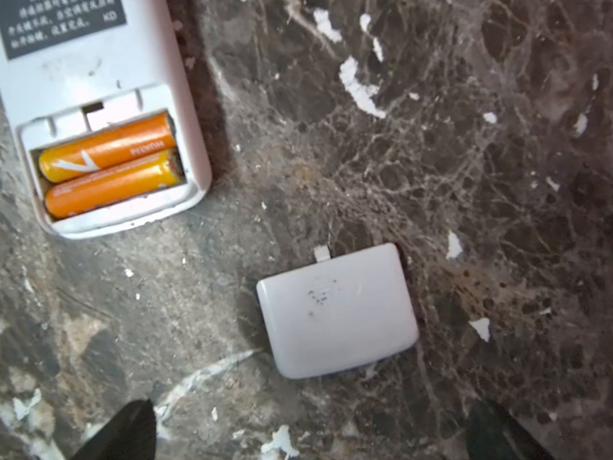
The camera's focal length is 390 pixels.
- If the end effector travels 0.018 metres straight along where it's pointed, does it stop short of the white battery cover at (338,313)?
= Yes
- Say whether the arm needs to shift left or right to align with the white battery cover.
= right
